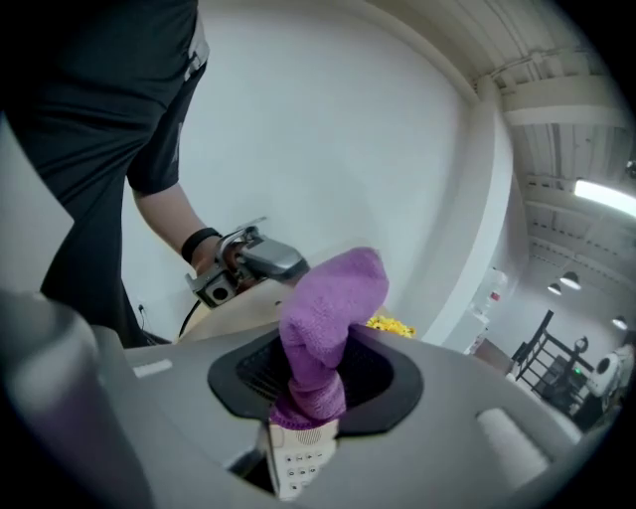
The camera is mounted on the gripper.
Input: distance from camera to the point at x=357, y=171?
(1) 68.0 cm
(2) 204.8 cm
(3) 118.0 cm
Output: 1
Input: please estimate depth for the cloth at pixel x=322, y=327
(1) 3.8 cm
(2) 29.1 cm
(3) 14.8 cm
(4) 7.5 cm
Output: 4
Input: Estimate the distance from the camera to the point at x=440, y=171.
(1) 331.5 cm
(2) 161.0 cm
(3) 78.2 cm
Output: 3
